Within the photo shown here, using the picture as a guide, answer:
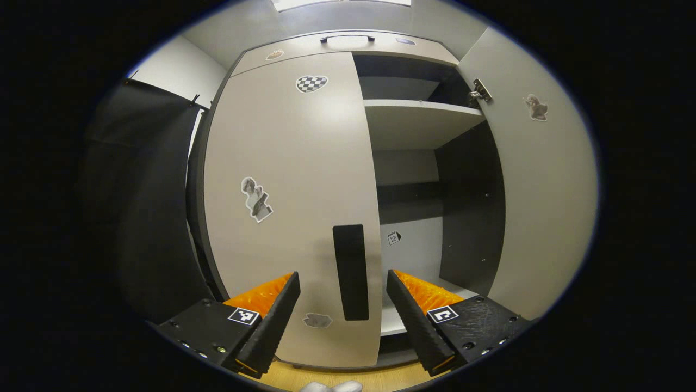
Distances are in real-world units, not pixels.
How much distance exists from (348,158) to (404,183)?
318mm

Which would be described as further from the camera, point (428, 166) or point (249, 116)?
point (428, 166)

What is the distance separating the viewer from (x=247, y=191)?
0.660 ft

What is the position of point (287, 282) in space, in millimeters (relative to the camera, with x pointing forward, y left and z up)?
(123, 48, -78)

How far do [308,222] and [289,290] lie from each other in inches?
3.98

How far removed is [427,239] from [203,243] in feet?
1.792

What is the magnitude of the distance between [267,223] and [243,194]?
0.055 m

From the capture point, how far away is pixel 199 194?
197 mm

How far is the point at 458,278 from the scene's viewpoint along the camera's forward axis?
35.5cm

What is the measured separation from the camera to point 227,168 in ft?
0.660

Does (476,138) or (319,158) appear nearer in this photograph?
(319,158)

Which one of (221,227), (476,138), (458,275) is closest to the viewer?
(221,227)

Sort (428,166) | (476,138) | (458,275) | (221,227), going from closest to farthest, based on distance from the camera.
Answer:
(221,227)
(476,138)
(458,275)
(428,166)

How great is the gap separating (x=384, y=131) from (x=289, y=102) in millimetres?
201

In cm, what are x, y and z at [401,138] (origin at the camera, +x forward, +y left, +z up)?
(37.0, -13.1, 16.1)

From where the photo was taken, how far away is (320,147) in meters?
0.204

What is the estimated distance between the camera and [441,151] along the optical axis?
42.4 cm

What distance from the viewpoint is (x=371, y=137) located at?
36.2 centimetres

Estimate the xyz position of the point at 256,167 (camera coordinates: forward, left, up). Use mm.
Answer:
(202, 116, 46)

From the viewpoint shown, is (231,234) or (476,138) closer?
(231,234)

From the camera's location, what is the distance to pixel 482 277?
257 mm

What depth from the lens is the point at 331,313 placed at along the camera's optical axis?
20.1 cm

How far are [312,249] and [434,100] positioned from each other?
495 mm
